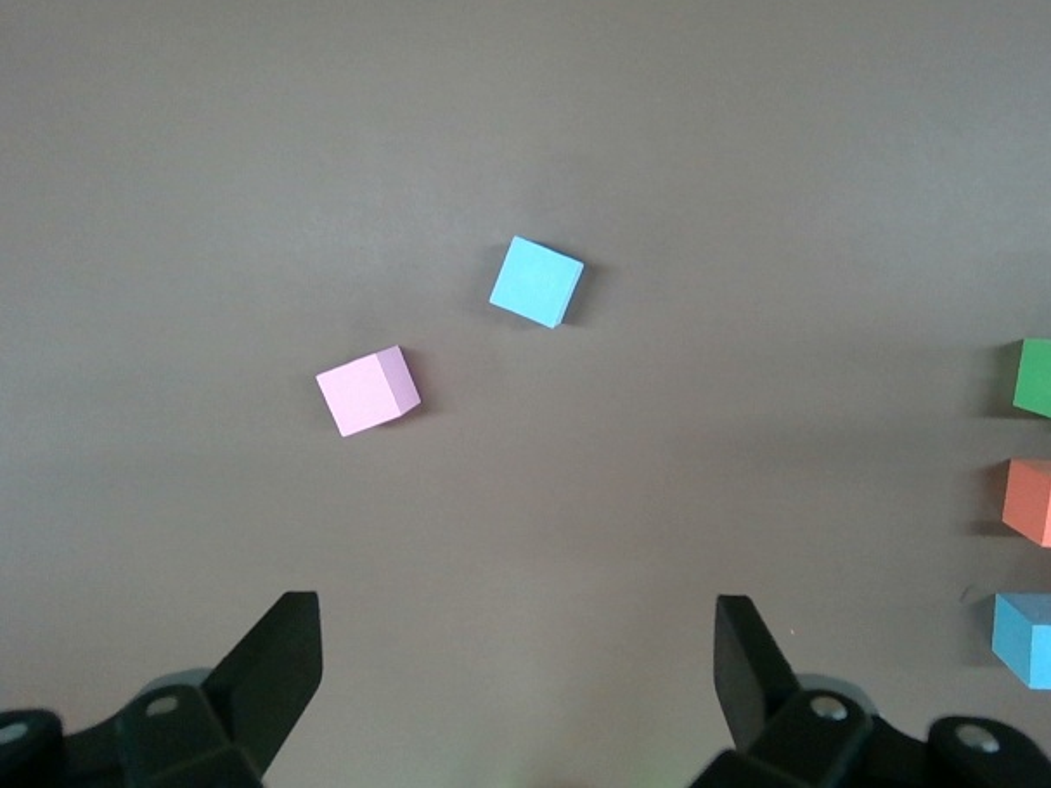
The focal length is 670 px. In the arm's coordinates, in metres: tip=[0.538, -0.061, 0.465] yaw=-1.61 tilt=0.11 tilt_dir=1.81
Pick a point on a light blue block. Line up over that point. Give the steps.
Light blue block: at (537, 281)
Spot straight below the gripper: (604, 385)
Error right in the image: about -0.051 m
Error up in the image: about 0.097 m
Image right, in the arm's axes = (cos(yaw), sin(yaw)) = (cos(-1.61), sin(-1.61)) = (-0.039, -0.999)
Image up, in the arm's axes = (-sin(yaw), cos(yaw)) = (0.999, -0.039)
Move = error right * image right + error up * image up = -0.051 * (-0.039, -0.999) + 0.097 * (0.999, -0.039) = (0.099, 0.047) m
Goal = tip + move = (0.538, -0.061) + (0.099, 0.047) = (0.637, -0.014) m
Length of the move = sqrt(0.099^2 + 0.047^2) = 0.110 m
Lined up before moving (within 0.02 m)? 0.110 >= 0.02, so no
